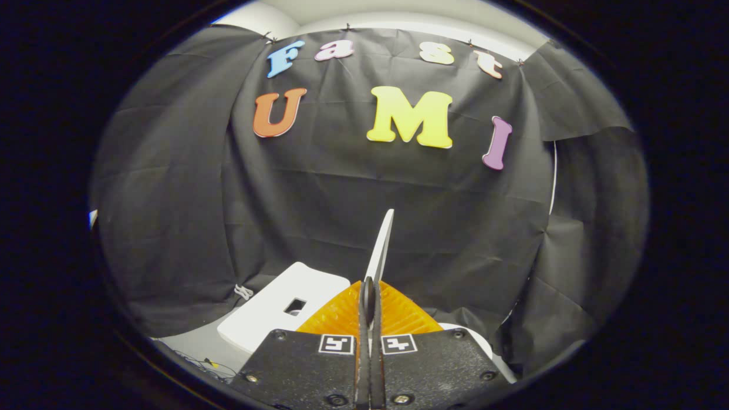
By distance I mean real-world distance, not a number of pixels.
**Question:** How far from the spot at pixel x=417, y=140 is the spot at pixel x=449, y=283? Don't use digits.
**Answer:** nine hundred nineteen millimetres

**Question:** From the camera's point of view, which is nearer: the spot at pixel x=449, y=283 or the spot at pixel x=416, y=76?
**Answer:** the spot at pixel x=416, y=76

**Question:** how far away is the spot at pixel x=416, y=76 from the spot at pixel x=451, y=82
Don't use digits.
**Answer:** one hundred eighty-five millimetres

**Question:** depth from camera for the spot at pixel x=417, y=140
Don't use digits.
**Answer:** eight hundred millimetres

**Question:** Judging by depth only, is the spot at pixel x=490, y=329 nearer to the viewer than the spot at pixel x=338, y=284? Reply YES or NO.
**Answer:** NO

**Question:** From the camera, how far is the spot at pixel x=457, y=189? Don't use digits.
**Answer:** eight hundred twenty-seven millimetres

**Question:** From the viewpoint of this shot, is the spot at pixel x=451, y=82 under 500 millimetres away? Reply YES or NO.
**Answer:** NO

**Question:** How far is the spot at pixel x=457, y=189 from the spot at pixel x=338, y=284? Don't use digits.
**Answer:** seven hundred twelve millimetres

